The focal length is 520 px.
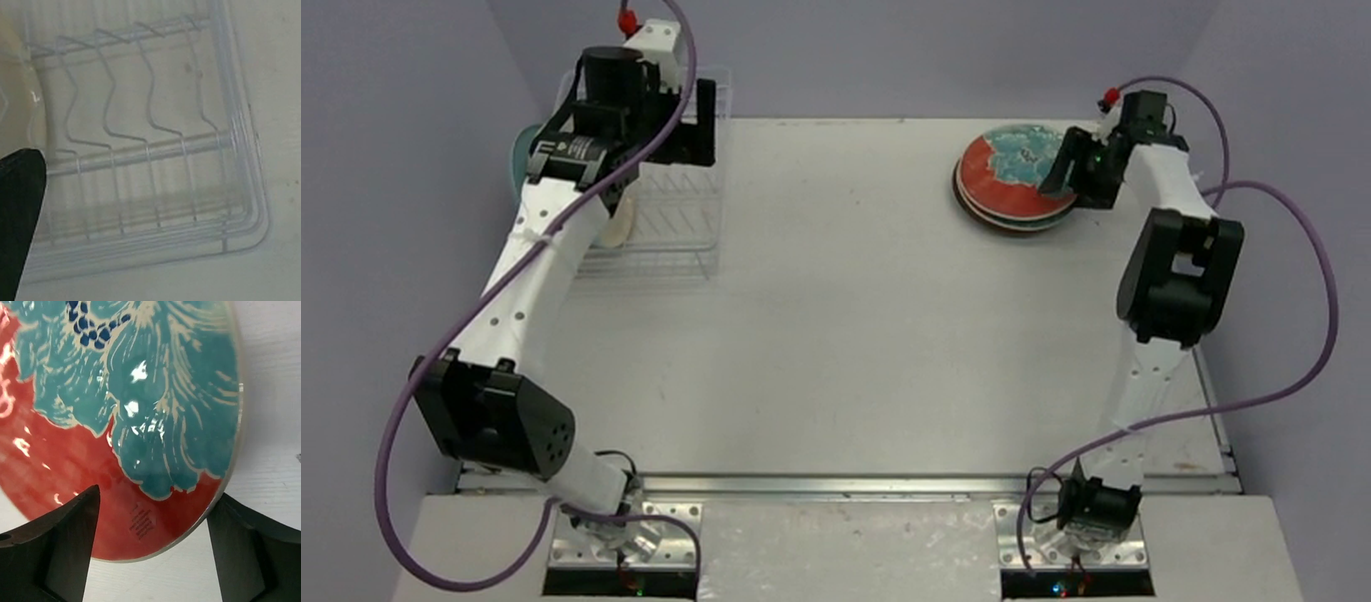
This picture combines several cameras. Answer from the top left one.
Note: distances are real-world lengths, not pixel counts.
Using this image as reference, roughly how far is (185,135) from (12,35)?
0.171 m

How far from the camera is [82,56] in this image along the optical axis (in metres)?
0.474

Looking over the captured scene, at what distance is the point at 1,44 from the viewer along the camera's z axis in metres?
0.438

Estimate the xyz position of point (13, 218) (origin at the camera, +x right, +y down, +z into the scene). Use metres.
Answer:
(-0.034, 0.017, 0.137)

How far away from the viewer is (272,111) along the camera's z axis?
44.2 cm

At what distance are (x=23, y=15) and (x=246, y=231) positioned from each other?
28.2 cm

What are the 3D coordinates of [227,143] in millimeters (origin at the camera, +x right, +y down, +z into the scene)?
(68, -7, 447)

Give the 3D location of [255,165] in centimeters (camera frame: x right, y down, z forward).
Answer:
(9.1, 1.3, 44.1)

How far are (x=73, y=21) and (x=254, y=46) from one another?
16.8 centimetres

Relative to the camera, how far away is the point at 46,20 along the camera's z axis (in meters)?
0.483

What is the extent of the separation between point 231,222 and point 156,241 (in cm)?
6.6

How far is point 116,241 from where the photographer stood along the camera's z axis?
1.498 feet

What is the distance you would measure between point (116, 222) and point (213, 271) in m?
0.092

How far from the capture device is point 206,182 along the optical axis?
447 mm

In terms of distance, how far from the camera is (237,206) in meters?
0.442

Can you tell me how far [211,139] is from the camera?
1.474 ft

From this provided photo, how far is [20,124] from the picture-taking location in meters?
0.444

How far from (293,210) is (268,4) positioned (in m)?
0.184
